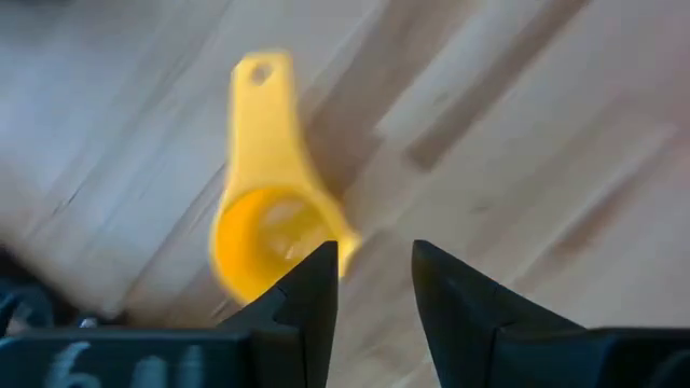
Prompt: Quick one: fingertip distance to the yellow cup?
Response: about 4.9 in

